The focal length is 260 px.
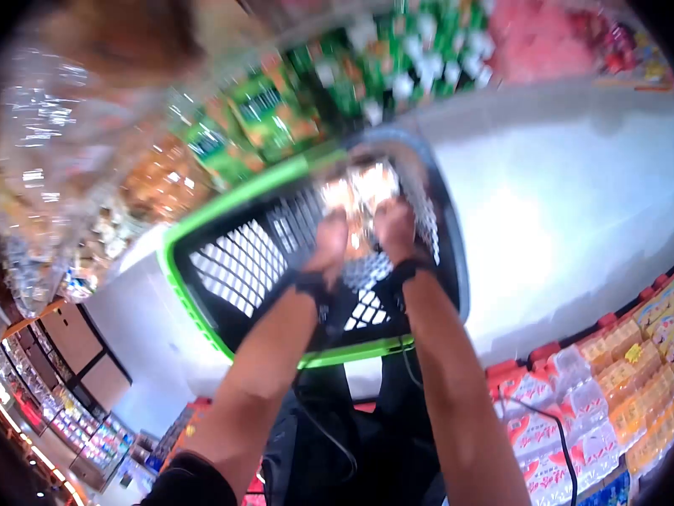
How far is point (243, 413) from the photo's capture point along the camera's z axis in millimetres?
201

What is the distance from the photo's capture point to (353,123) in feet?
0.999

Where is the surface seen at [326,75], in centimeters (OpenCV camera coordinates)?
(-1.0, -21.2, 25.8)

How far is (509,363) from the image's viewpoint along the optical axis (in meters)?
1.033

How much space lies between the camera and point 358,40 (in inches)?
8.85

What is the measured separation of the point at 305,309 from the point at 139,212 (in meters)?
0.467

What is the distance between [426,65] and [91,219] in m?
0.823

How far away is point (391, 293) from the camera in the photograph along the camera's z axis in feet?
1.181

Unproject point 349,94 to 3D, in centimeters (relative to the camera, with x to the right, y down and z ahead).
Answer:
(1.7, -19.6, 27.8)

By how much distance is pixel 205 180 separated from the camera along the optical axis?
386 millimetres

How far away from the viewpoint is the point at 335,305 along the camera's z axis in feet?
1.163

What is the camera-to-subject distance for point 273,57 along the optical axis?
0.245 metres

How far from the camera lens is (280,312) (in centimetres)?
30.6

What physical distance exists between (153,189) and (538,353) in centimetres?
167.6

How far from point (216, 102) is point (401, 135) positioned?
0.837ft

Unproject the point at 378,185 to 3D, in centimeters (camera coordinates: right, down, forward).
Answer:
(12.6, -20.2, 76.2)
